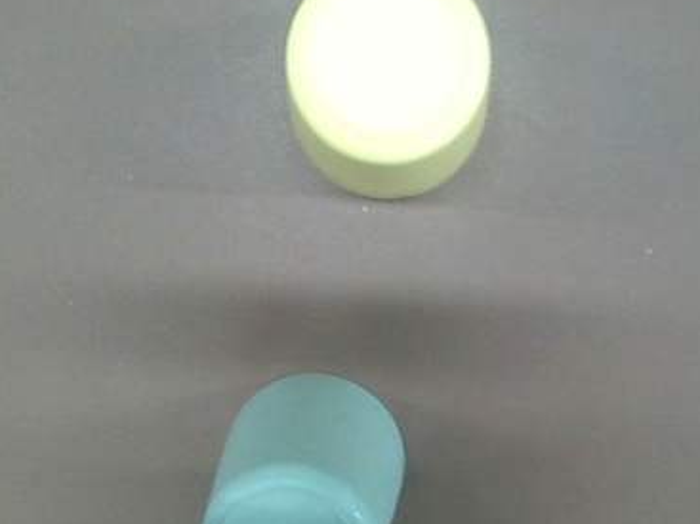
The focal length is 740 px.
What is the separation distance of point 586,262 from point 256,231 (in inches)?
5.16

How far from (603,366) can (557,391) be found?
0.021 meters

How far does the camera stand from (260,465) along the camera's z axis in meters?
0.227

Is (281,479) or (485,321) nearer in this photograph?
(281,479)

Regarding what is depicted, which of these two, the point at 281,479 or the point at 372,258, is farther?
the point at 372,258

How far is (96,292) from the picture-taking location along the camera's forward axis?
0.302 m

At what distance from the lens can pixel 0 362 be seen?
1.006 ft

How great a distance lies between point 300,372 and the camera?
300mm

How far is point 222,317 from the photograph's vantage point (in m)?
0.300

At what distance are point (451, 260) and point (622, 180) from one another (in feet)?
0.241

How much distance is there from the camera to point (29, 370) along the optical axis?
306mm

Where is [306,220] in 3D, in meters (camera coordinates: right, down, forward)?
(-0.017, -0.016, 0.295)

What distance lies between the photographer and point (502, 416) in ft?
0.975

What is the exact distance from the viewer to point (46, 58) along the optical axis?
0.295 meters

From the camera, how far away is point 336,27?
8.19 inches

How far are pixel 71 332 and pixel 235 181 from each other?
0.301ft

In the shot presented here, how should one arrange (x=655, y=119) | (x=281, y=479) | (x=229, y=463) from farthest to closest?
(x=655, y=119) → (x=229, y=463) → (x=281, y=479)

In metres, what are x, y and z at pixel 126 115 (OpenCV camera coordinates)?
(-0.086, -0.056, 0.295)

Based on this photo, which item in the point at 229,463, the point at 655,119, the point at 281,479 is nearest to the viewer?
the point at 281,479

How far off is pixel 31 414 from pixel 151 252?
3.41 inches

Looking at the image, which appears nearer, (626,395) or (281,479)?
(281,479)

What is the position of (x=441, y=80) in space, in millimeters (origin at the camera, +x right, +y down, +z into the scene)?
(25, -49, 207)

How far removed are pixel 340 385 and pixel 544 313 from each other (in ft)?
0.285
